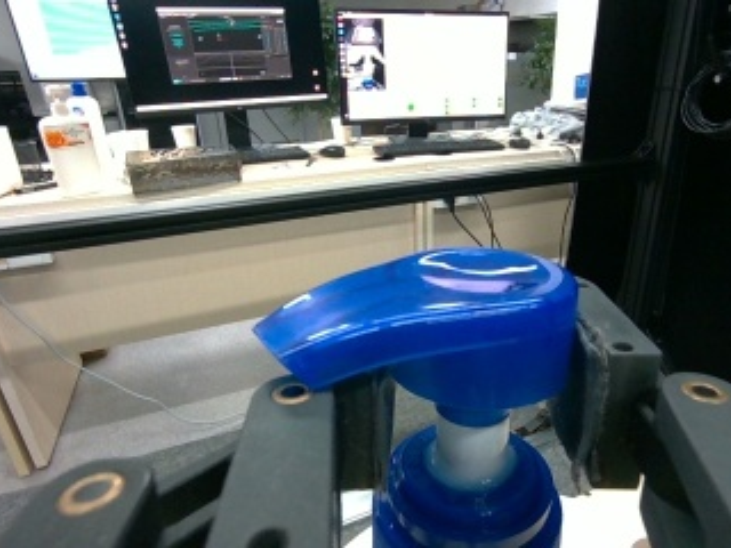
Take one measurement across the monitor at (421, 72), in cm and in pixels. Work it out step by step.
True size ~ 58.7 cm
Edges: (342, 71), (507, 75)
Size in the image = sqrt((507 - 342)**2 + (75 - 71)**2) = 165 px
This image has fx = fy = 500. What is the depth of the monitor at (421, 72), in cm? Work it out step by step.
Distance = focal length * true size / size in the image = 500 * 58.7 / 165 = 177.9 cm
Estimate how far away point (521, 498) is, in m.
0.085
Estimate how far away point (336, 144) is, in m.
1.747
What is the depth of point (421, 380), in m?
0.080
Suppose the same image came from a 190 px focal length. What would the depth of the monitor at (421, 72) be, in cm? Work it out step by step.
Distance = focal length * true size / size in the image = 190 * 58.7 / 165 = 67.6 cm
